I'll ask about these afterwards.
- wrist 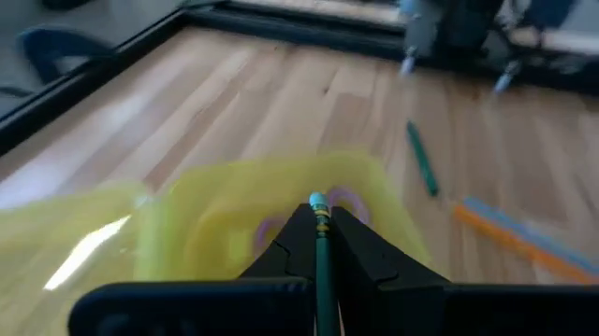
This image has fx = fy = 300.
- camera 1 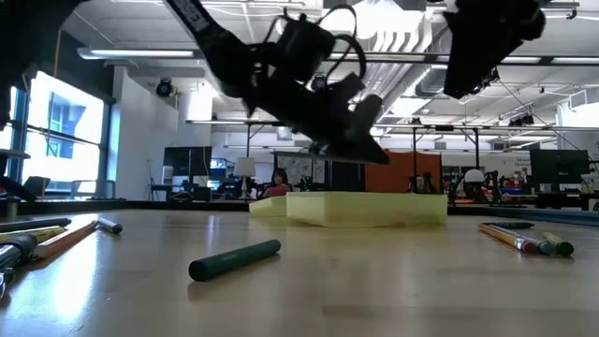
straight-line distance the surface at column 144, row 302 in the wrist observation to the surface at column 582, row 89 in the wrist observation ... 468 millimeters
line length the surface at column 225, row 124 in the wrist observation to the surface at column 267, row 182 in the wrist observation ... 92 millimeters
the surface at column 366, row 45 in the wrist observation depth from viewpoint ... 383 millimeters
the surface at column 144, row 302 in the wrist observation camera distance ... 35 millimeters
